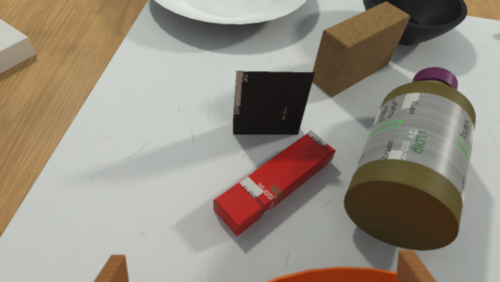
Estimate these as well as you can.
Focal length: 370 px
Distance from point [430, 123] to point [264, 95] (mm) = 96 millimeters
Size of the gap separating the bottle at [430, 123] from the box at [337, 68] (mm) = 36 millimeters
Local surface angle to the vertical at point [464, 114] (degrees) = 59 degrees
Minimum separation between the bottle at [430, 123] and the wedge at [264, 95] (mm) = 44 millimeters
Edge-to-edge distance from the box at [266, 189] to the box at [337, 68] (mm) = 51 millimeters
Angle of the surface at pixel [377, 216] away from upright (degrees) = 0 degrees
